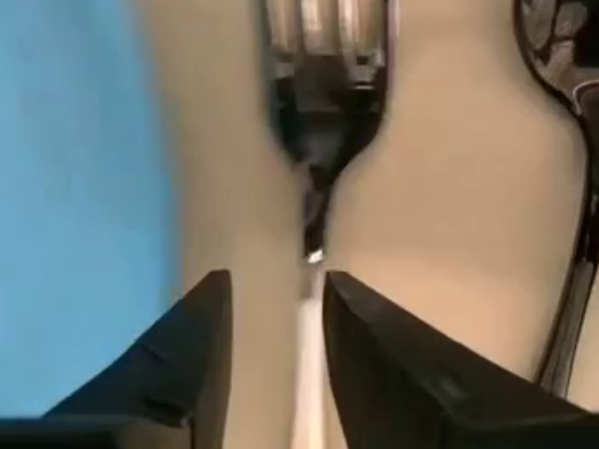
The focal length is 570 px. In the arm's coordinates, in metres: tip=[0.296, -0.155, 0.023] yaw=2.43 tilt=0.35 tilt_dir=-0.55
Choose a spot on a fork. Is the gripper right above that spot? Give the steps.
Fork: pixel (329, 18)
Going straight down, the gripper lands at: (314, 251)
Error right in the picture ≈ 0.000 m
Error up in the picture ≈ 0.050 m
Picture right, in the arm's axes = (cos(yaw), sin(yaw)) = (cos(2.43), sin(2.43)) = (-0.757, 0.653)
Picture up, in the arm's axes = (-sin(yaw), cos(yaw)) = (-0.653, -0.757)
Move = error right × picture right + error up × picture up = 0.000 × (-0.757, 0.653) + 0.050 × (-0.653, -0.757) = (-0.033, -0.038) m
Target = tip + move = (0.296, -0.155) + (-0.033, -0.038) = (0.263, -0.193) m
Distance to move = √((-0.033)² + (-0.038)²) = 0.050 m
Lined up (within 0.02 m)? 0.050 ≥ 0.02, so no
